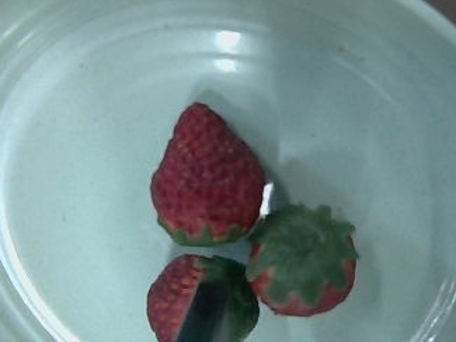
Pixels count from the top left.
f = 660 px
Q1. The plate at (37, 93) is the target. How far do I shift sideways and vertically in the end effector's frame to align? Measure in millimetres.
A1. Left: 91 mm; up: 50 mm

